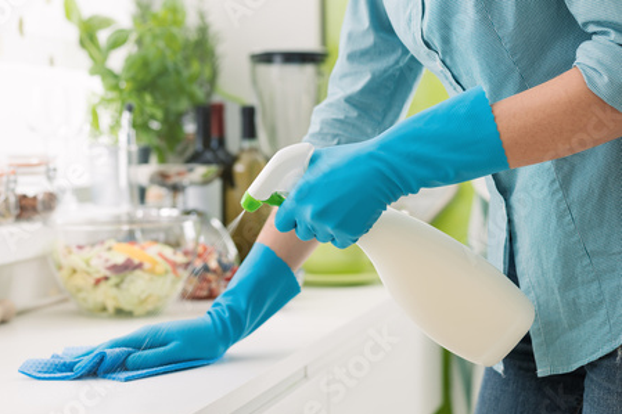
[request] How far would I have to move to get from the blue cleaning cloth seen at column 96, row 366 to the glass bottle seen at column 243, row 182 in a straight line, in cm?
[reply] About 72 centimetres.
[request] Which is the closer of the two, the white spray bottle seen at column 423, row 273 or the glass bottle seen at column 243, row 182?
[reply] The white spray bottle, by the look of it.
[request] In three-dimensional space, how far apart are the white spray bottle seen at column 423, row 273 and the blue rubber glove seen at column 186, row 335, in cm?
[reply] Best guess: 27 centimetres.
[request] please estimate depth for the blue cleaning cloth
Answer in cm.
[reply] 131 centimetres.
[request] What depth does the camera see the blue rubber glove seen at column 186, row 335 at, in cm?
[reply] It's roughly 134 centimetres from the lens.
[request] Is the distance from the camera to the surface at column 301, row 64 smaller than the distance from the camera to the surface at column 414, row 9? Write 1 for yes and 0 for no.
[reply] 0
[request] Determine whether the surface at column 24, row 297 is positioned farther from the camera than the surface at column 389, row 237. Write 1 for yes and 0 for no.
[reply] 1
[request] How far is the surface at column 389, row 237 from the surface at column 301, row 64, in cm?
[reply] Around 89 centimetres, point to point.
